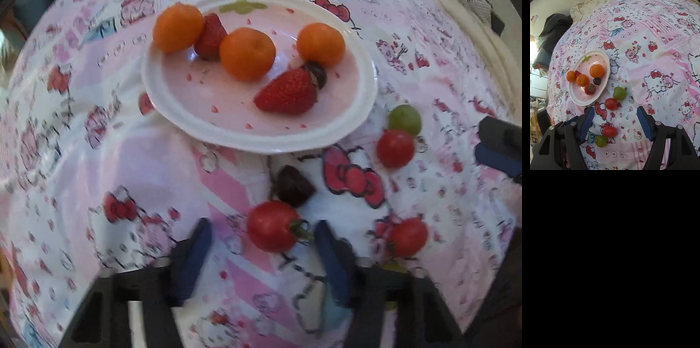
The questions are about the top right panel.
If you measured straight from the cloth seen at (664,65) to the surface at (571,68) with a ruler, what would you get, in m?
0.353 meters.
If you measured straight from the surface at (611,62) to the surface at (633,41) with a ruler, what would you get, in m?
0.090 meters.
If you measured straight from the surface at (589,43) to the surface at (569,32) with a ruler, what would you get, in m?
0.450 meters.
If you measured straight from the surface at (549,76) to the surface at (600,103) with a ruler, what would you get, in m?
0.449 meters.
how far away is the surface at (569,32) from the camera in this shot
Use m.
0.518 meters.
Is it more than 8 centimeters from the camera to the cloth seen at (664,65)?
Yes.
